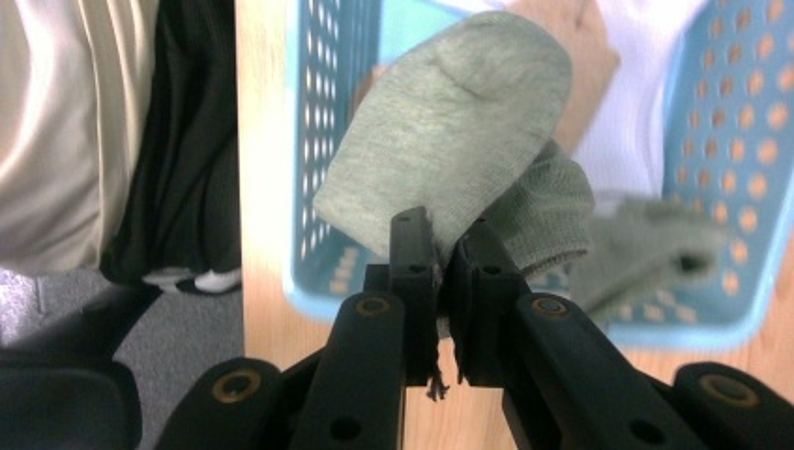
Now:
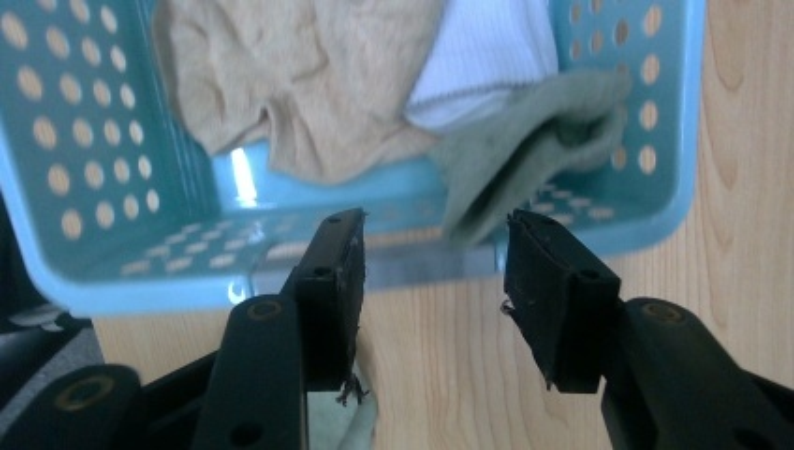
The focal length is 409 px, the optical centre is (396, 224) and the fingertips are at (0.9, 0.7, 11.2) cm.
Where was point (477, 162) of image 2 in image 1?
[602, 260]
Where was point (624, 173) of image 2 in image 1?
[709, 286]
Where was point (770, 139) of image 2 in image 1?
out of view
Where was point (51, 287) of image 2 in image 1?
[294, 295]
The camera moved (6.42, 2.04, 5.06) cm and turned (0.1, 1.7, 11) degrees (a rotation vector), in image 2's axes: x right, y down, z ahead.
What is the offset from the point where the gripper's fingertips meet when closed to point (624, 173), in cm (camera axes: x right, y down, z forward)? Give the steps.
Same point in image 1: (709, 286)
Lens distortion: small
With the camera's turn undone = (709, 286) rotated by (-0.1, -1.7, -11) degrees = (696, 227)
Parallax in x = 696 - 624 = 72 px
Pixels from centre = 696 - 396 = 300 px
Depth = (focal length * move right - pixels from centre * move ahead) / parallax = (409 * 6.42 - 300 * 5.06) / 72 = (2625.78 - 1518) / 72 = 1107.78 / 72 = 15.4 cm
Right of the camera = (x - centre x) * depth / focal length = (624 - 396) * 15.4 / 409 = 8.6 cm
Down from the camera = (y - centre y) * depth / focal length = (173 - 224) * 15.4 / 409 = -1.9 cm
Offset = (right, down, depth) - fingertips = (8.6, -1.9, 15.4) - (0.9, 0.7, 11.2) = (7.7, -2.6, 4.2) cm
Between the fingers? no
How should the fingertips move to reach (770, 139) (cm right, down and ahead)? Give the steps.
Same point in image 1: out of view, so can't triangulate
Depth ≈ 21.5 cm
Right of the camera ≈ 19.9 cm
Down from the camera ≈ -4.5 cm
Offset = (right, down, depth) - fingertips = (19.9, -4.5, 21.5) - (0.9, 0.7, 11.2) = (19.0, -5.2, 10.3) cm
Between the fingers? no
